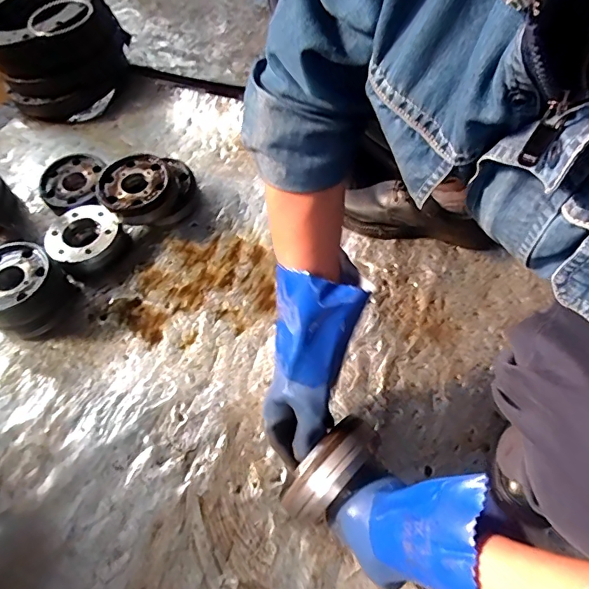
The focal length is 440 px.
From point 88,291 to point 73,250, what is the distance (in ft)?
0.217

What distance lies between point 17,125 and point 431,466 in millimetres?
902

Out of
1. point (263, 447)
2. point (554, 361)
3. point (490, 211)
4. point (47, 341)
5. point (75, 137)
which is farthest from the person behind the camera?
point (75, 137)

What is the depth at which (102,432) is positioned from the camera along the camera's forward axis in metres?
0.575

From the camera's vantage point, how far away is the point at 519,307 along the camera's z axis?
63.1 centimetres

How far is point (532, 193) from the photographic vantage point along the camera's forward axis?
245 mm

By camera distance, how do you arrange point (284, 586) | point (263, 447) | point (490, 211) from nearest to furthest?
1. point (490, 211)
2. point (284, 586)
3. point (263, 447)

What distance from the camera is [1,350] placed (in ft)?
2.108

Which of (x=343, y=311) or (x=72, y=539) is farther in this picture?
(x=72, y=539)

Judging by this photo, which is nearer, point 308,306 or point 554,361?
point 554,361

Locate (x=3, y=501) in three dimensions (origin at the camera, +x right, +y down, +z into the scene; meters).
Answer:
(-0.353, 0.251, 0.536)

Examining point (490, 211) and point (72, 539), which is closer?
point (490, 211)

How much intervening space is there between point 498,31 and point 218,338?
53.9 cm

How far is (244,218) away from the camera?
2.473ft

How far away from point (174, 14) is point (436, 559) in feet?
3.498

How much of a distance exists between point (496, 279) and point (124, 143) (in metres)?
0.679

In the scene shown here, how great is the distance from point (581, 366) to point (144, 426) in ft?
1.674

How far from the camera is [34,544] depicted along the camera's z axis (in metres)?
0.513

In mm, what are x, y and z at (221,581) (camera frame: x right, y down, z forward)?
(-80, 316, 487)

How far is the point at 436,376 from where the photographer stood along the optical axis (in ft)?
1.961

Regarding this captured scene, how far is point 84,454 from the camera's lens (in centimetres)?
56.0

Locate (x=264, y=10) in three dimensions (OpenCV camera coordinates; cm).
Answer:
(-6.7, -63.2, 98.4)

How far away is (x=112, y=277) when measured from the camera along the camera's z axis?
2.319 feet
